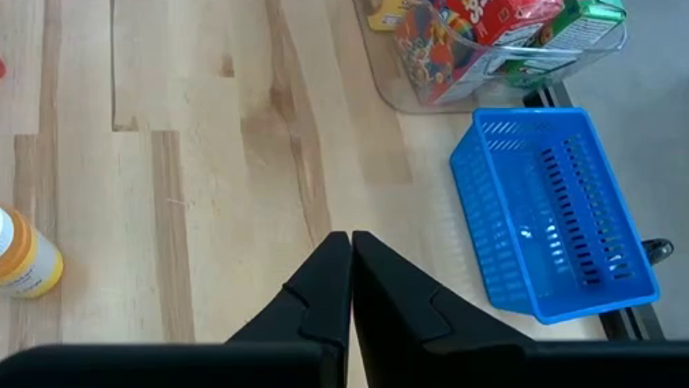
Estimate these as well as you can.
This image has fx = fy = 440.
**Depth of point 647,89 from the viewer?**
I'd estimate 198.6 centimeters.

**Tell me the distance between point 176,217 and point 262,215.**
About 5.7 centimeters.

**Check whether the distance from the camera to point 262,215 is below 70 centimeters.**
Yes

